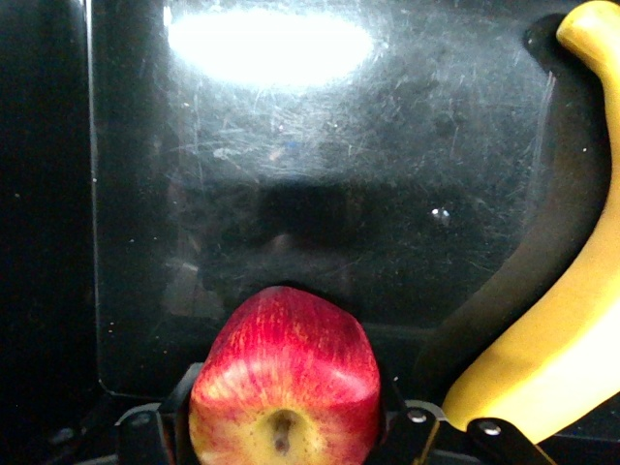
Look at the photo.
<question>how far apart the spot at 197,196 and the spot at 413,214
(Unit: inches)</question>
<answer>3.7 in</answer>
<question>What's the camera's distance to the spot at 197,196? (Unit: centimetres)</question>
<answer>16.1 cm</answer>
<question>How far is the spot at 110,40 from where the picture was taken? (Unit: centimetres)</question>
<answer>14.4 cm</answer>
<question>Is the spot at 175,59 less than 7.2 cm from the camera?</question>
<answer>No</answer>
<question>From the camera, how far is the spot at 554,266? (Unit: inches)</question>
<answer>6.8 in</answer>
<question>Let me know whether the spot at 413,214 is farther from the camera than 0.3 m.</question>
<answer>No</answer>
